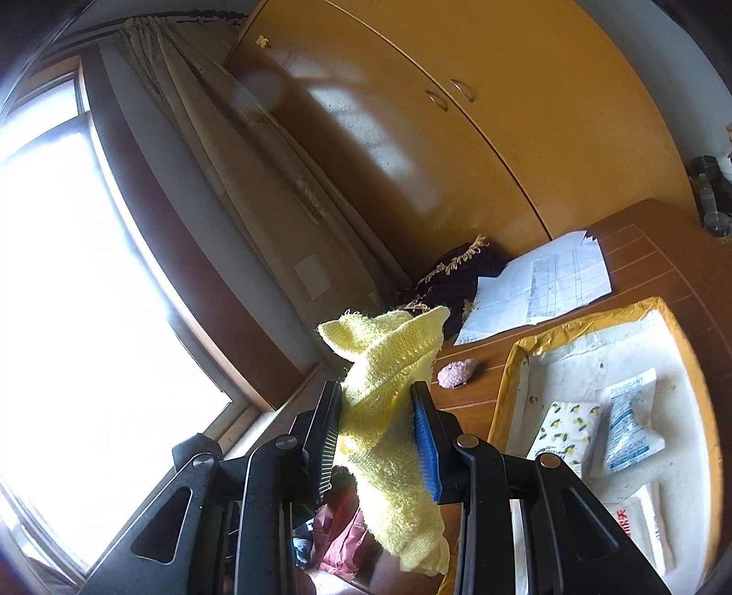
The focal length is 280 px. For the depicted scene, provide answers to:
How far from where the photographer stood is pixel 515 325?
39.6cm

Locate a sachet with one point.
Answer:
[629, 433]

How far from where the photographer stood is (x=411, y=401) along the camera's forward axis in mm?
106

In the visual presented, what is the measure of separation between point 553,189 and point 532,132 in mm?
130

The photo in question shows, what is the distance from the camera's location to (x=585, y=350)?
0.240m

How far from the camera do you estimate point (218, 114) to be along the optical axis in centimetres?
52.0

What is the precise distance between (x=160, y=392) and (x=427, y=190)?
77.2 centimetres

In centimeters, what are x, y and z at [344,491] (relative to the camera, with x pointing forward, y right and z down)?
(30.1, -3.6, 22.1)

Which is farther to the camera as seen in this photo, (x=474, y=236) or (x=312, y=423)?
(x=474, y=236)

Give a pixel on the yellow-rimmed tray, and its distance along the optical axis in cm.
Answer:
(508, 365), 26.1 cm

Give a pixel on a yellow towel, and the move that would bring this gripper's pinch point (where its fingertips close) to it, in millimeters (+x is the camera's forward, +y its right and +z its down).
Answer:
[389,412], offset (-25, 5, 1)

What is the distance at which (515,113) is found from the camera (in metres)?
0.406

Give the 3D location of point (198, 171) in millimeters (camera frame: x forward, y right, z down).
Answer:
(538, -436, -359)

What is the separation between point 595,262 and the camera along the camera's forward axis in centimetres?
35.2

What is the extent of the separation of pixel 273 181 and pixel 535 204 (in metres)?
0.602

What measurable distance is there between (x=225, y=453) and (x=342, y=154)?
77.6 centimetres

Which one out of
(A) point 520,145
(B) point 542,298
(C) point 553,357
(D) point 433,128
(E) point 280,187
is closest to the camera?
(C) point 553,357

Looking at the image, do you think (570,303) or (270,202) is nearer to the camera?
(570,303)

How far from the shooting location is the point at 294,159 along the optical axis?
0.642 m

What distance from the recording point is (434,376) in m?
0.446
